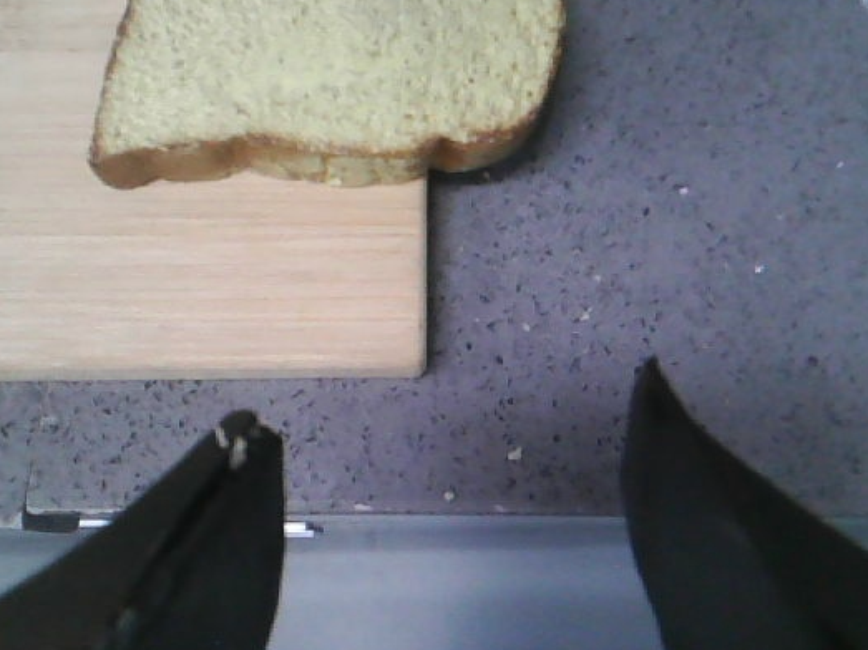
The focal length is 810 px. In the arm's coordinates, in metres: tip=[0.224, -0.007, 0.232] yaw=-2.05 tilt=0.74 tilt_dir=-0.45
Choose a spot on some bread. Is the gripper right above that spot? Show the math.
Bread: pixel (334, 29)
Going straight down, the gripper lands at: (464, 516)
Offset right in the image: about -0.037 m
Offset up in the image: about 0.147 m
Image right, in the arm's axes = (cos(yaw), sin(yaw)) = (cos(-2.05), sin(-2.05)) = (-0.461, -0.887)
Image up, in the arm's axes = (-sin(yaw), cos(yaw)) = (0.887, -0.461)
Move = offset right * image right + offset up * image up = -0.037 * (-0.461, -0.887) + 0.147 * (0.887, -0.461) = (0.147, -0.035) m
Goal = tip + move = (0.224, -0.007) + (0.147, -0.035) = (0.371, -0.042) m
Distance to move = sqrt(0.147^2 + (-0.035)^2) = 0.151 m
Lined up (within 0.02 m)? 0.151 >= 0.02, so no
